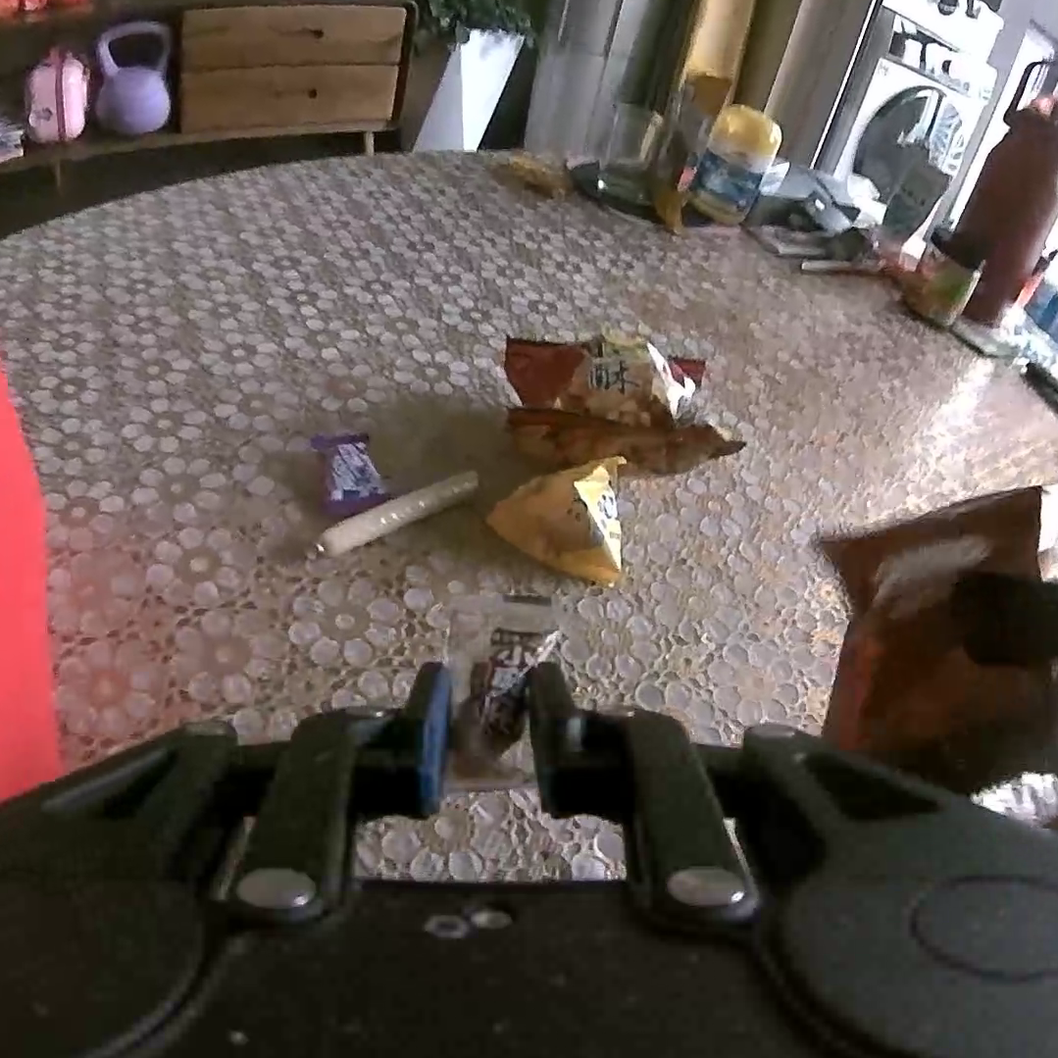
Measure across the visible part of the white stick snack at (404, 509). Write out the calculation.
Actual size ≈ 8.3 cm
Opposite edges: (308, 552), (478, 477)
Apparent size = √((478 − 308)² + (552 − 477)²) = 186 px
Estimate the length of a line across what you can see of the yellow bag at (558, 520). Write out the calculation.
Actual size ≈ 5.8 cm
Opposite edges: (485, 519), (619, 521)
Apparent size = √((619 − 485)² + (521 − 519)²) = 134 px
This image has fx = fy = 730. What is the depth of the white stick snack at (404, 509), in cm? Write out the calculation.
Distance from the camera = focal length × actual size ÷ apparent size = 730 × 8.3 ÷ 186 = 32.6 cm
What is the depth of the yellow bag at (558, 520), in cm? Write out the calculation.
Distance from the camera = focal length × actual size ÷ apparent size = 730 × 5.8 ÷ 134 = 31.6 cm
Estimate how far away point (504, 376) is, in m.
0.41
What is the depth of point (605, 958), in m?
0.05
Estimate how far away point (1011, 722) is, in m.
0.14
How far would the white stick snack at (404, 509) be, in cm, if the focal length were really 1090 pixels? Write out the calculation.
Distance from the camera = focal length × actual size ÷ apparent size = 1090 × 8.3 ÷ 186 = 48.6 cm
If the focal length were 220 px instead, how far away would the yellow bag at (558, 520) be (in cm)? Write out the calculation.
Distance from the camera = focal length × actual size ÷ apparent size = 220 × 5.8 ÷ 134 = 9.5 cm
